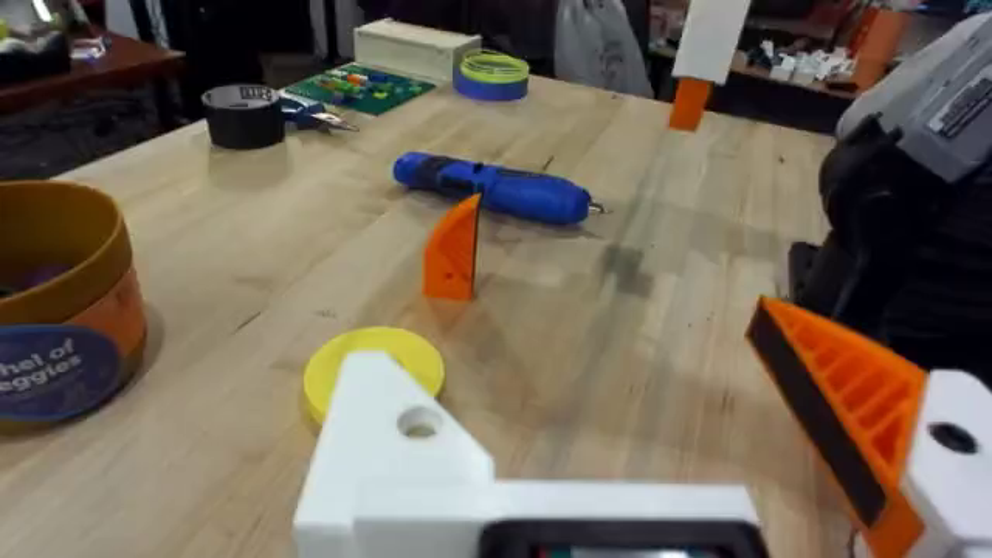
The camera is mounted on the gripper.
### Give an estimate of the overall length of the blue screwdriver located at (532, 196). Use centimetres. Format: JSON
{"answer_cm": 22.4}

